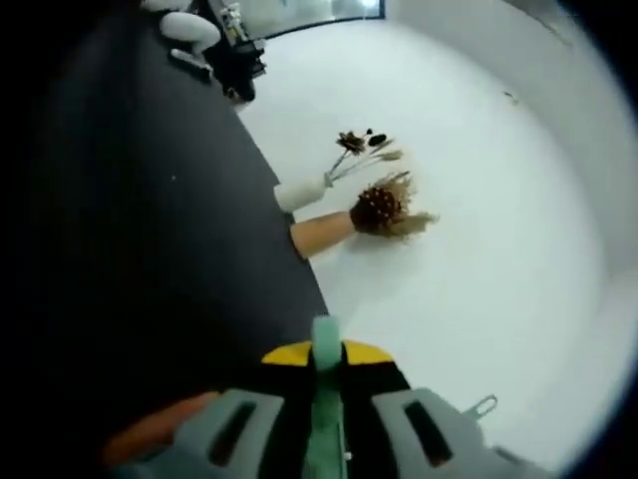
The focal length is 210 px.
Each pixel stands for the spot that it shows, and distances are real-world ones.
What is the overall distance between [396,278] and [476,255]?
0.275m

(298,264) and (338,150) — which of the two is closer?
(298,264)

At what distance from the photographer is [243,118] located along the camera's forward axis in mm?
855

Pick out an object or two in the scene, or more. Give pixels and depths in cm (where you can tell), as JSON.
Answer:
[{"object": "white wall", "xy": [478, 221], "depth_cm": 55.9}, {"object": "small metal hook", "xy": [483, 405]}, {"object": "similar green handle", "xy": [323, 399], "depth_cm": 8.5}, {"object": "white vase", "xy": [296, 192], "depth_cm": 47.5}, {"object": "tan vase", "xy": [322, 232], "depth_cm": 46.1}, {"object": "black tabletop", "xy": [140, 259]}]

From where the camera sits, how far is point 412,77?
0.803 m

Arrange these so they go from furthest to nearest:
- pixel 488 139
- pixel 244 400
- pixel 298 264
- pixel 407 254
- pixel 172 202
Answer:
pixel 488 139, pixel 407 254, pixel 298 264, pixel 172 202, pixel 244 400

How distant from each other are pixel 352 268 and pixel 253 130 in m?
0.747

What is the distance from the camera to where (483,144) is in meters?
0.636

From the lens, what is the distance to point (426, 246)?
22.29 inches

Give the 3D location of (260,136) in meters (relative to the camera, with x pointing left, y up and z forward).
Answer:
(0.298, 0.457, 0.789)

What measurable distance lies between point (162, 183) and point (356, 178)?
24.43 inches

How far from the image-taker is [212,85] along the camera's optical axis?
0.234 m

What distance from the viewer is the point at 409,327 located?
20.16 inches

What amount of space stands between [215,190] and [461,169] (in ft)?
2.513

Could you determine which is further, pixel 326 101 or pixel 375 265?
pixel 326 101

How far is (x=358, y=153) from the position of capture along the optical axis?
43.1 centimetres

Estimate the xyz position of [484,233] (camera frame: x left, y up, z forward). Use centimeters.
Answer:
(-50.8, 2.9, 54.5)

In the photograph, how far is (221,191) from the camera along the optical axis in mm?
190
